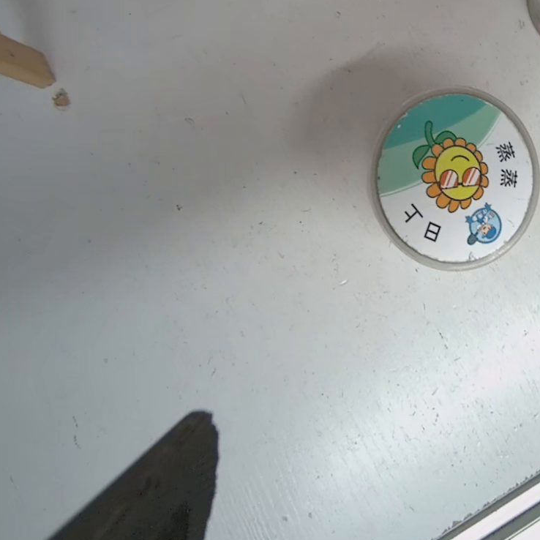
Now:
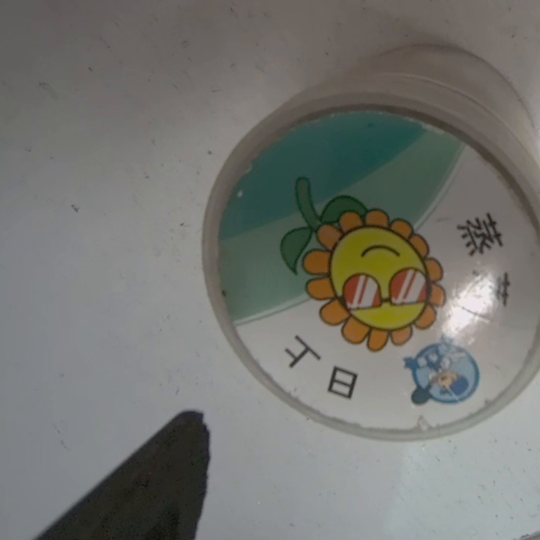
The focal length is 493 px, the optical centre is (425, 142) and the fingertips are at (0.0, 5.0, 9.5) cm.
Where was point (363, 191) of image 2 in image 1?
[455, 129]
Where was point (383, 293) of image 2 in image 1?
[459, 180]
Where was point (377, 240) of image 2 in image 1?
[459, 153]
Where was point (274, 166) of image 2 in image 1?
[416, 115]
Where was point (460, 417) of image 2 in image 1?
[492, 251]
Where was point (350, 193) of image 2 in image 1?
[450, 129]
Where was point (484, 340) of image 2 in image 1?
[505, 206]
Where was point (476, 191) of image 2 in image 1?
[505, 131]
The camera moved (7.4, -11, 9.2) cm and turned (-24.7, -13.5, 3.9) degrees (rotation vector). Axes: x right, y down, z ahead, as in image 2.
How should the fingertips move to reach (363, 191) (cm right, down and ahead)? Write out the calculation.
Match in image 1: (455, 129)
Lens distortion: small
With the camera's turn undone = (455, 129) rotated by (24.7, 13.5, -3.9) degrees = (579, -115)
Disparity in y = -115 - 191 = -306 px
Pixels from centre = -115 - 142 = -257 px
Depth = (focal length × move down - pixels from centre × move ahead) / disparity = (493 × (-11) - (-257) × 9.2) / (-306) = (-5423 - (-2364.4)) / (-306) = -3058.6 / (-306) = 10.0 cm
Right of the camera = (x - centre x) × depth / focal length = (363 - 425) × 10.0 / 493 = -1.3 cm
Down from the camera = (y - centre y) × depth / focal length = (191 - 142) × 10.0 / 493 = 1.0 cm
Offset = (right, down, depth) - fingertips = (-1.3, 1.0, 10.0) - (0.0, 5.0, 9.5) = (-1.3, -4.0, 0.5) cm
Between the fingers? no
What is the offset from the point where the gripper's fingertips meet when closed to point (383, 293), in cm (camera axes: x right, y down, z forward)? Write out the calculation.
Match in image 1: (459, 180)
Lens distortion: small
With the camera's turn undone = (459, 180) rotated by (24.7, 13.5, -3.9) degrees = (583, -52)
Disparity in y = -52 - 293 = -345 px
Pixels from centre = -52 - 142 = -194 px
Depth = (focal length × move down - pixels from centre × move ahead) / disparity = (493 × (-11) - (-194) × 9.2) / (-345) = (-5423 - (-1784.8)) / (-345) = -3638.2 / (-345) = 10.5 cm
Right of the camera ≈ -0.9 cm
Down from the camera ≈ 3.0 cm
Offset = (right, down, depth) - fingertips = (-0.9, 3.0, 10.5) - (0.0, 5.0, 9.5) = (-0.9, -2.0, 1.0) cm
Between the fingers? no
